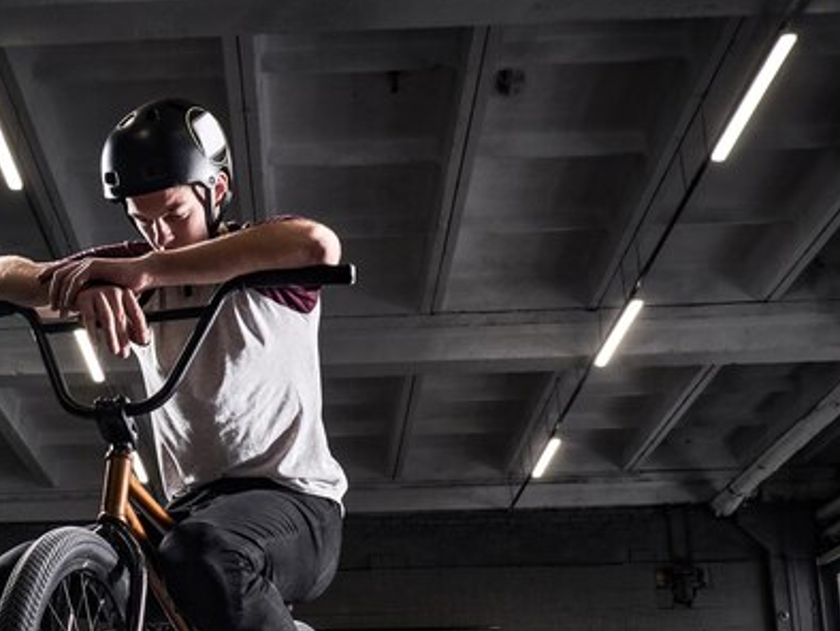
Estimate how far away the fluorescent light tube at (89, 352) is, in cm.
717.6
